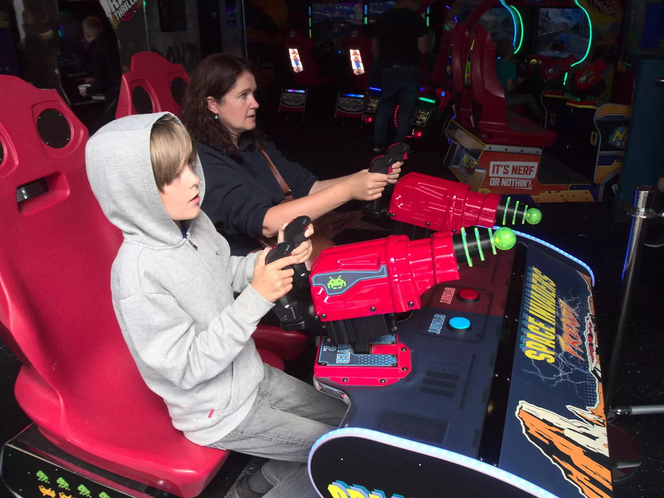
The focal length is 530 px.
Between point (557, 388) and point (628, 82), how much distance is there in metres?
4.77

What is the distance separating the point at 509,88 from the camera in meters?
5.57

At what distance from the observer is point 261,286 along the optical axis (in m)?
1.04

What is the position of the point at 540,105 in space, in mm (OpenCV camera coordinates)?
(2004, -1379, 5121)

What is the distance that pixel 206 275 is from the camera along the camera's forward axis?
1.18m

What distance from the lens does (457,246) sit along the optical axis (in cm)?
106

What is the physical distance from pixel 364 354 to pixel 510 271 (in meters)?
0.61

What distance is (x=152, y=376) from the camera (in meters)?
1.12

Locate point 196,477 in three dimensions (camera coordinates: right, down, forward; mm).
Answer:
(-291, 488, 1138)

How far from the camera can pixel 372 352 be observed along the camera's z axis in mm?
1184

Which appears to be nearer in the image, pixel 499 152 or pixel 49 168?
pixel 49 168

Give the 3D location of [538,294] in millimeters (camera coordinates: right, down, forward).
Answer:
(562, 123, 1447)

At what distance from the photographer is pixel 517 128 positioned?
4062 mm

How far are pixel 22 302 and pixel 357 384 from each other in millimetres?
734

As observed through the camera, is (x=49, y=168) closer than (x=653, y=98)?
Yes

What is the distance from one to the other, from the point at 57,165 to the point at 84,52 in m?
4.86

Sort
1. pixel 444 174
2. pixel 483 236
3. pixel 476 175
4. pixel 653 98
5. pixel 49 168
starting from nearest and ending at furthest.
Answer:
pixel 483 236, pixel 49 168, pixel 653 98, pixel 476 175, pixel 444 174

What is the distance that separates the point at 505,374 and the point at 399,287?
30 centimetres

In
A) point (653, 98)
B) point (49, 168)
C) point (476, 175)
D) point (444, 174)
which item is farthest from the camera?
point (444, 174)

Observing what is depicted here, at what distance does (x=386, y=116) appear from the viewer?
538cm

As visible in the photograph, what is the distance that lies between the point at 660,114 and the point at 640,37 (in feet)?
4.12

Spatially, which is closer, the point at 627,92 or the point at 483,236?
the point at 483,236

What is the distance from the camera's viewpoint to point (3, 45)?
12.0ft
